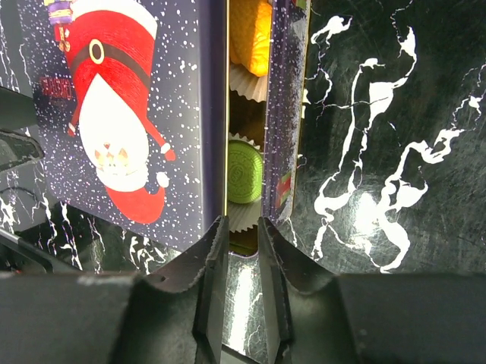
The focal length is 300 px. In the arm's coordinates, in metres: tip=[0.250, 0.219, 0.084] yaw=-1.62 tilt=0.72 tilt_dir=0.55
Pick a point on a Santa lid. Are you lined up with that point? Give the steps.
Santa lid: at (149, 22)
Spot straight below the gripper: (282, 191)
Offset right in the image ~ -0.046 m
Offset up in the image ~ 0.096 m
Image right, in the arm's axes = (cos(yaw), sin(yaw)) = (cos(-1.62), sin(-1.62)) = (-0.049, -0.999)
Image up, in the arm's axes = (-sin(yaw), cos(yaw)) = (0.999, -0.049)
Move = offset right * image right + offset up * image up = -0.046 * (-0.049, -0.999) + 0.096 * (0.999, -0.049) = (0.098, 0.041) m
Target = tip + move = (0.250, 0.219) + (0.098, 0.041) = (0.348, 0.260) m
Length of the move = sqrt(0.098**2 + 0.041**2) = 0.106 m
Lined up (within 0.02 m)? 0.106 >= 0.02, so no
